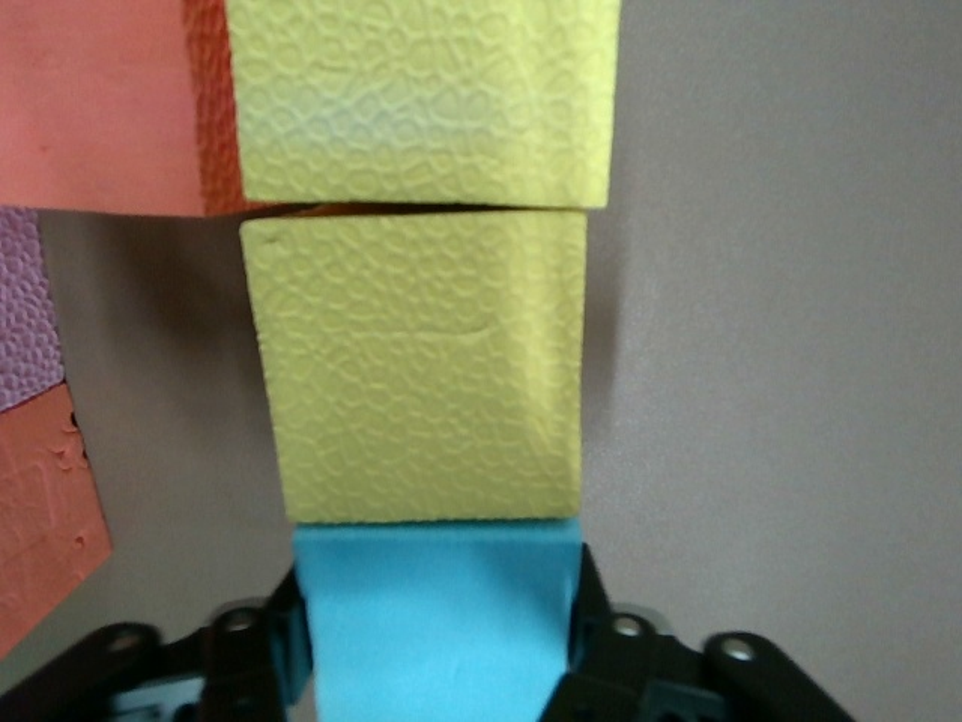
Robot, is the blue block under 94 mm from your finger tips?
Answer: yep
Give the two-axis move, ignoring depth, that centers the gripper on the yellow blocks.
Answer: left: 3 mm, up: 68 mm
